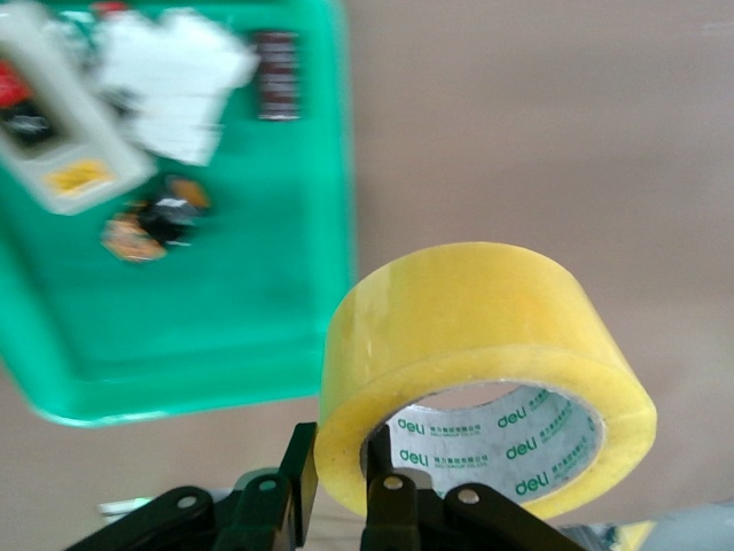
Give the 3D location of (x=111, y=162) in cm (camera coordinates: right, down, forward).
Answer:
(-14.7, -6.7, 25.0)

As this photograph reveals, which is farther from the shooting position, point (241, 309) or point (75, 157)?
point (241, 309)

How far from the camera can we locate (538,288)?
127 millimetres

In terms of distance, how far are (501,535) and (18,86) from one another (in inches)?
11.24

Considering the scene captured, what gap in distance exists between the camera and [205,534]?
0.106 metres

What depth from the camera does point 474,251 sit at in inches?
5.35

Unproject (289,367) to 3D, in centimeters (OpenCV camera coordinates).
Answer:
(-7.5, 8.1, 41.1)

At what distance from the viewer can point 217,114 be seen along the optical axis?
0.285m

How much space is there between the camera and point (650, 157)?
14.57 inches

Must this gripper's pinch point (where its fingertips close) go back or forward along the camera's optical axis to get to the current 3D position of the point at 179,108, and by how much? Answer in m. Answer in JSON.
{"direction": "forward", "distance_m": 0.089}

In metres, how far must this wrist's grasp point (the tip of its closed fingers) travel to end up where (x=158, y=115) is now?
0.212

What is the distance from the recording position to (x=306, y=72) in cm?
27.2

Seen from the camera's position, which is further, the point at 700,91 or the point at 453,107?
the point at 700,91

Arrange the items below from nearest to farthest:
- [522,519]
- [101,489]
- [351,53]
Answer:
1. [522,519]
2. [351,53]
3. [101,489]

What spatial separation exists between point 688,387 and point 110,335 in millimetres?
668

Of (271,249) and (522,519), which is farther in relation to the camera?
(271,249)

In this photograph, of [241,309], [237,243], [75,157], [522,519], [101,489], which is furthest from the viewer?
[101,489]

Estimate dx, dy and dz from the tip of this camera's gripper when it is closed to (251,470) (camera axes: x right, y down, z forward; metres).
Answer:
(-0.124, 0.152, 0.335)

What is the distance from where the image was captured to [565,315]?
0.122m

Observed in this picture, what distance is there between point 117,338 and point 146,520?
0.311m

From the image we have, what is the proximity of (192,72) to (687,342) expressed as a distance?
579 mm

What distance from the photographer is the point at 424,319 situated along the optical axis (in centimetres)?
12.1

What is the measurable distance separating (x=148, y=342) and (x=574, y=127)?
388 millimetres

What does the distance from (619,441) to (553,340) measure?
0.175ft

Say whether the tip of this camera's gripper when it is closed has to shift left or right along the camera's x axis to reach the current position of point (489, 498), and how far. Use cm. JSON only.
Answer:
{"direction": "right", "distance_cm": 3.9}

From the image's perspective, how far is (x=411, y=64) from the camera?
0.966ft

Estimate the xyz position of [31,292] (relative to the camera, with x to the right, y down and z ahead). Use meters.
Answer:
(-0.253, 0.009, 0.329)
